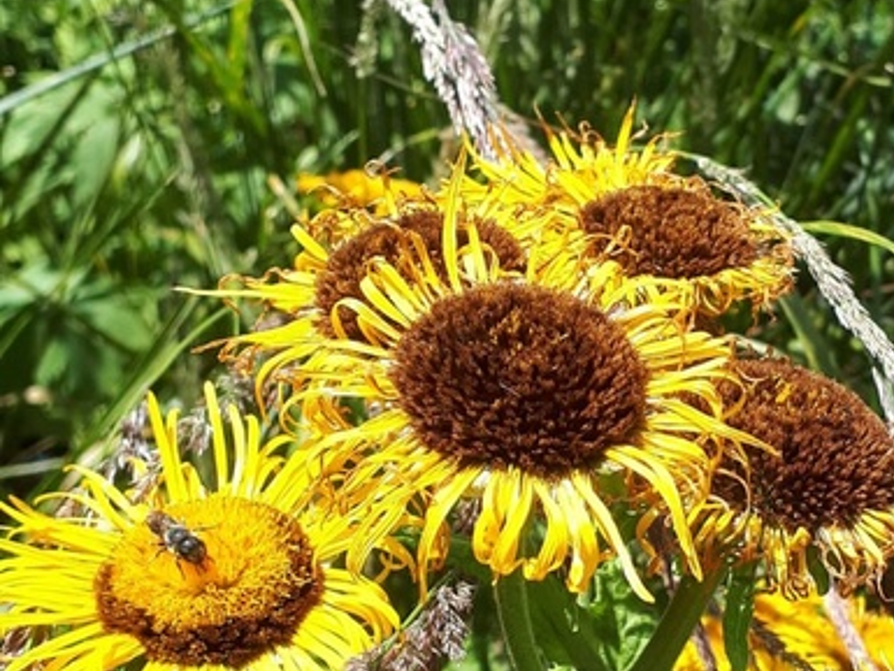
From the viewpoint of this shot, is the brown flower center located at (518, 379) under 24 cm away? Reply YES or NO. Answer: NO
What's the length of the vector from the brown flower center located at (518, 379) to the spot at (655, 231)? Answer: 7.0 cm
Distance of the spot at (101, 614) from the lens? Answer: 38.7 cm
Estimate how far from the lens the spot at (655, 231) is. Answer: 42.1 cm
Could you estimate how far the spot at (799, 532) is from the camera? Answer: 38.0 cm
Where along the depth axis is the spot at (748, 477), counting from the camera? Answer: 37.6 cm
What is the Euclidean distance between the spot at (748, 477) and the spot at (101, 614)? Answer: 11.4 cm
